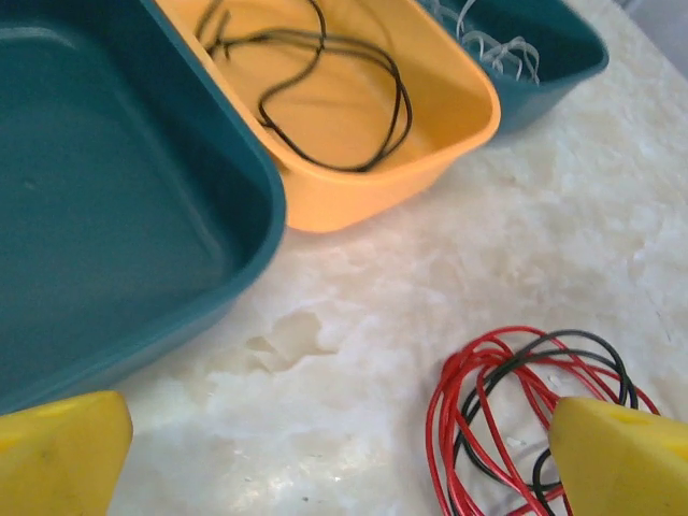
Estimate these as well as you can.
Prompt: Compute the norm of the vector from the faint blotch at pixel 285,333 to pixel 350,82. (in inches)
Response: Just about 8.0 inches.

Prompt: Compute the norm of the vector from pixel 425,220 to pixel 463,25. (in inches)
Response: Just about 10.0 inches.

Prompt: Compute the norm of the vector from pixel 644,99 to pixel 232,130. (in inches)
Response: Just about 19.5 inches.

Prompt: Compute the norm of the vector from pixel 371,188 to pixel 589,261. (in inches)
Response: Just about 8.1 inches.

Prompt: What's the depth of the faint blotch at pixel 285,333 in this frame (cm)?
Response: It's 21.2 centimeters away.

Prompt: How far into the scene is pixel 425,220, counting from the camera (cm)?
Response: Close to 27.8 centimeters.

